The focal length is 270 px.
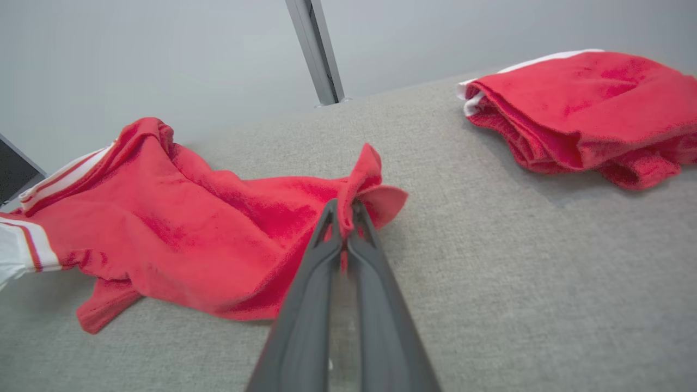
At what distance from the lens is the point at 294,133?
0.31 m

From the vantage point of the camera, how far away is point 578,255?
0.14 metres

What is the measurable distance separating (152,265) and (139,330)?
4.1 cm

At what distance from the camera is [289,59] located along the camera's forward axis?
59.2 cm

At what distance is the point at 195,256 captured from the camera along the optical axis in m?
0.17

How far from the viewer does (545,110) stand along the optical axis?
16.3 centimetres

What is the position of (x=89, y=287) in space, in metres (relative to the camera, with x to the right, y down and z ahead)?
(-0.200, 0.073, 0.200)

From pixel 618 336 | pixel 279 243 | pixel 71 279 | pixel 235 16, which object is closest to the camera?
pixel 618 336

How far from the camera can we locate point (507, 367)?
111 mm

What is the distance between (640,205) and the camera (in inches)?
5.72

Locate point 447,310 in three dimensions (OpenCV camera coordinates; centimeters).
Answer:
(5.0, 5.8, 13.1)

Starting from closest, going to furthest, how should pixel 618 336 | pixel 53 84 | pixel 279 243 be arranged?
pixel 618 336 → pixel 279 243 → pixel 53 84

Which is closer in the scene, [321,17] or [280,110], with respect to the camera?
[321,17]

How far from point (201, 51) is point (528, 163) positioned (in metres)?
0.67

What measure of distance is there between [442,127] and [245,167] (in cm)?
19.6

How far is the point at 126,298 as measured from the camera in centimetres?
17.7

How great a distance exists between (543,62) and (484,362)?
0.753ft

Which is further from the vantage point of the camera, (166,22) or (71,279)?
(166,22)

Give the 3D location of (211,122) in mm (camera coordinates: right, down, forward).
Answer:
(-355, -185, 697)

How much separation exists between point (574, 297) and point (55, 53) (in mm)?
977

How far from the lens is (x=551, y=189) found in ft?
0.55

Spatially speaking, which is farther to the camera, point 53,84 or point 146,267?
point 53,84

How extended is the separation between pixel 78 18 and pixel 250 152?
0.61m
